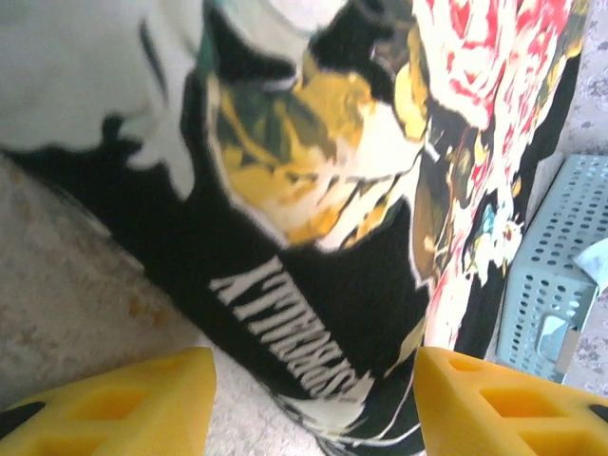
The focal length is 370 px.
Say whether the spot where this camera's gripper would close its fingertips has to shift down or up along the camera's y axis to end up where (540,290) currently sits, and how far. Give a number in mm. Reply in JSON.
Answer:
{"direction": "down", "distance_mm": 33}

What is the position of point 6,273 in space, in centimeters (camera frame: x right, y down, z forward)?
(-5.2, 0.8, 6.3)

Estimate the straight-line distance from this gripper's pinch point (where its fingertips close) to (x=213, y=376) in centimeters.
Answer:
2.5

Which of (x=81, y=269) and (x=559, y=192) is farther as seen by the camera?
(x=559, y=192)

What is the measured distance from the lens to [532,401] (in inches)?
2.69

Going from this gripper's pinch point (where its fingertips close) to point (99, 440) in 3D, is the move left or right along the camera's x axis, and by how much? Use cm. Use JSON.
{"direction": "left", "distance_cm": 3.4}

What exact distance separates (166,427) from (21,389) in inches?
1.16

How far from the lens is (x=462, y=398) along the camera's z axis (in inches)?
2.59

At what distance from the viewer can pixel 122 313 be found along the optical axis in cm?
8.1

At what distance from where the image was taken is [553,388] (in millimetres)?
68

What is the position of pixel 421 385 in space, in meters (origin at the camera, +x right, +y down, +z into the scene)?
(0.027, 0.037, 0.088)

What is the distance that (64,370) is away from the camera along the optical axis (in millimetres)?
74

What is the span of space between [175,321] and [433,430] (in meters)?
0.065

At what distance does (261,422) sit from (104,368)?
0.068 m

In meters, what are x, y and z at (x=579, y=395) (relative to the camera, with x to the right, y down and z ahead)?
(0.048, 0.030, 0.066)

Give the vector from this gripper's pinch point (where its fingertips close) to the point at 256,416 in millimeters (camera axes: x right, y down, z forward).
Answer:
(-19, 30, 35)

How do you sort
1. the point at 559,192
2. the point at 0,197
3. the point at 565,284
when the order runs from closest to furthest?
the point at 0,197 → the point at 565,284 → the point at 559,192

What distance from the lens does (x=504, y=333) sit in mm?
490

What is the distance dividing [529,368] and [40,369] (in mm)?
571

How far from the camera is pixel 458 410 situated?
0.067 m

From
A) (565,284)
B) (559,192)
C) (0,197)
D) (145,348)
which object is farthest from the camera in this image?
(559,192)

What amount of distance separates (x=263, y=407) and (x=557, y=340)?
17.11 inches

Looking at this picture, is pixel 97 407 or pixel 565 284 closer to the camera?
pixel 97 407

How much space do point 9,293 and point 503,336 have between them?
0.548 meters

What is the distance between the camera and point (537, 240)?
1.385 ft

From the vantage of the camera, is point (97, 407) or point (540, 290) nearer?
point (97, 407)

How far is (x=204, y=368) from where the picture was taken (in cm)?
8.5
